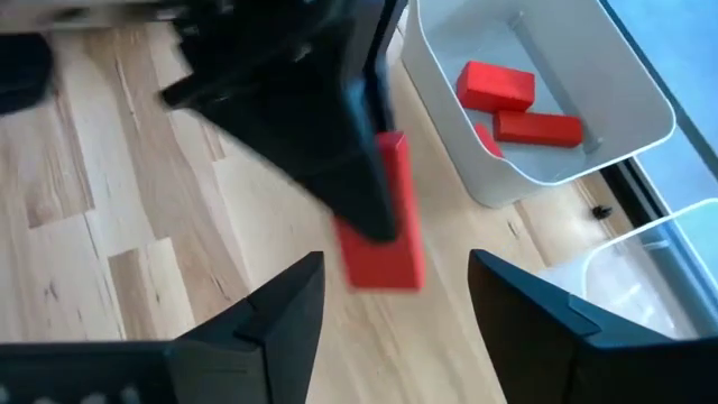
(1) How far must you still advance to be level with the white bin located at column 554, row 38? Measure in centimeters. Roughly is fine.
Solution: 26 centimeters
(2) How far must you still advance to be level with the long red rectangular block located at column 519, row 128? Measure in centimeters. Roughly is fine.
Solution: 22 centimeters
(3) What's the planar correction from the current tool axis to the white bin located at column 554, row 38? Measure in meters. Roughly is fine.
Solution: 0.16 meters to the right; 0.08 meters up
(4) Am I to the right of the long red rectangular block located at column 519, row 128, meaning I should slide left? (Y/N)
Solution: N
